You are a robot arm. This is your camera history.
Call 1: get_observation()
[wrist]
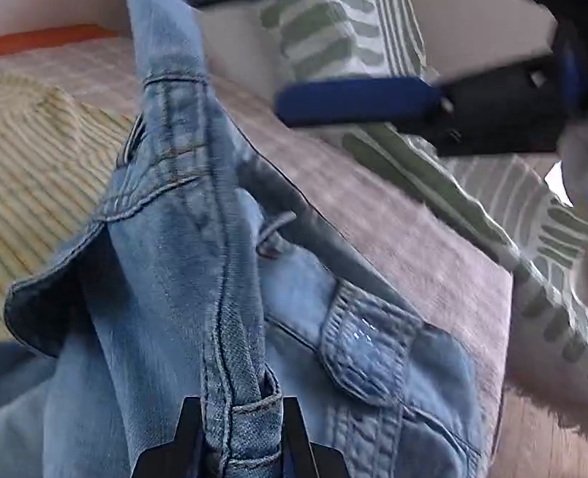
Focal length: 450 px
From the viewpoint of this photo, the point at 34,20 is 50.2 cm away.
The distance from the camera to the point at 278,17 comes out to 49.1 cm.
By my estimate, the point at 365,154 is 50.9 cm from the camera.
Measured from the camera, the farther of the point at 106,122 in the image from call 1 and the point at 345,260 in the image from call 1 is the point at 106,122 in the image from call 1.
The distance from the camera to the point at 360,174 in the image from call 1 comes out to 48.5 cm.
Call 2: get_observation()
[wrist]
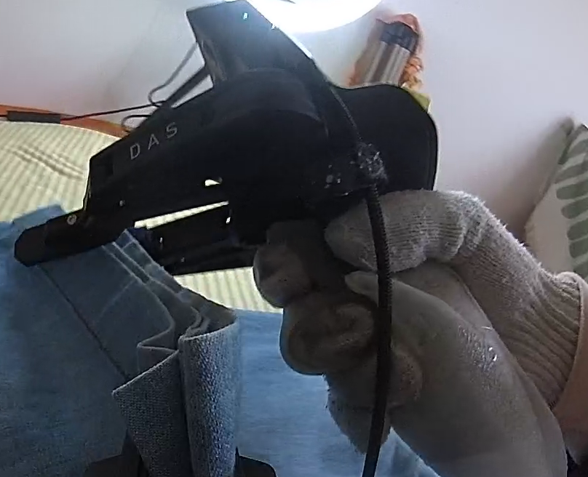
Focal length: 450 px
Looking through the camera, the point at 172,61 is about 57.3 cm away.
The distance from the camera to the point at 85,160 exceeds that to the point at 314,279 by 27.8 cm.
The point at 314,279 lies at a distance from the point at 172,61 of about 52.6 cm.
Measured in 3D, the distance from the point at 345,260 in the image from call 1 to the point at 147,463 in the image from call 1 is 20.5 cm.
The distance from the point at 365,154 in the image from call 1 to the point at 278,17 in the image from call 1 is 19.0 cm.
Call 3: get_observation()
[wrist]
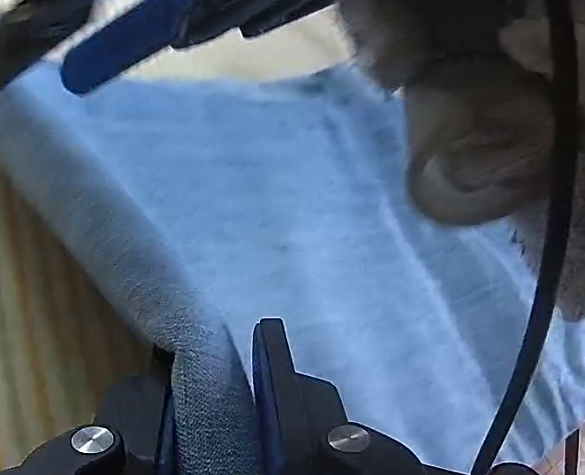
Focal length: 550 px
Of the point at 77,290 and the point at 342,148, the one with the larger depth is the point at 342,148.
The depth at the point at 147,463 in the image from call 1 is 7.7 cm.
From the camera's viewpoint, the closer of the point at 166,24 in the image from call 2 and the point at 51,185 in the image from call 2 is the point at 51,185 in the image from call 2.
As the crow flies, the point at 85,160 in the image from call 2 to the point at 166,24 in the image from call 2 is 24.6 cm.
